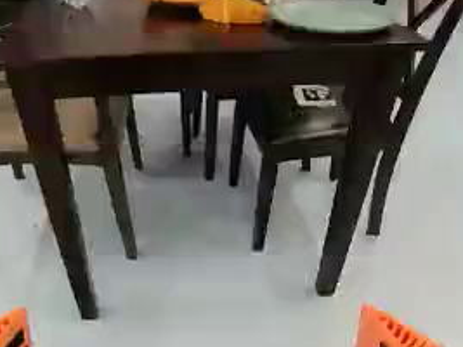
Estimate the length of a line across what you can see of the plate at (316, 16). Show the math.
True size ≈ 24.0 cm
Edge pixels: (271, 16), (392, 16)
Apparent size = 392 - 271 = 121 px
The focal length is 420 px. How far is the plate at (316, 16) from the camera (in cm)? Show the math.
Distance = focal length · true size / apparent size = 420 · 24.0 / 121 = 83.3 cm
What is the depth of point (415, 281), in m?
1.251
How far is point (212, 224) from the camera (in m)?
1.429
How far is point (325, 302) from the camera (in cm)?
118.8
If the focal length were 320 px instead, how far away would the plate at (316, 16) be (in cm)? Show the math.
Distance = focal length · true size / apparent size = 320 · 24.0 / 121 = 63.5 cm
